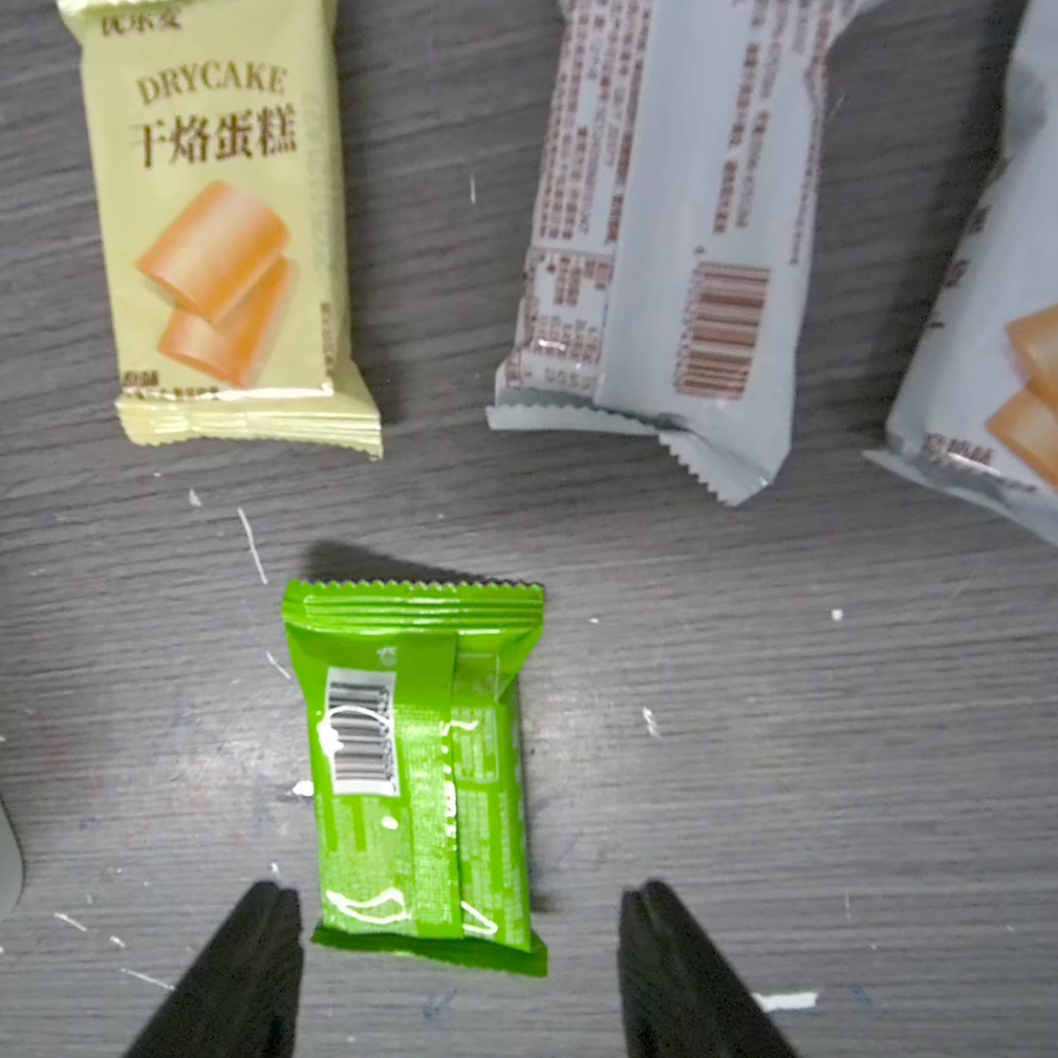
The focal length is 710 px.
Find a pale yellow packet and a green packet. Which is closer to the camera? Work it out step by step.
Pale yellow packet: at (197, 12), depth ≈ 12.1 cm
Green packet: at (407, 653), depth ≈ 14.7 cm
Compare the depths: 12.1 < 14.7
Closer to the camera: pale yellow packet
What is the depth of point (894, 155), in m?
0.123
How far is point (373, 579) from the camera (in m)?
0.155
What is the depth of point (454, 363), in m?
0.142
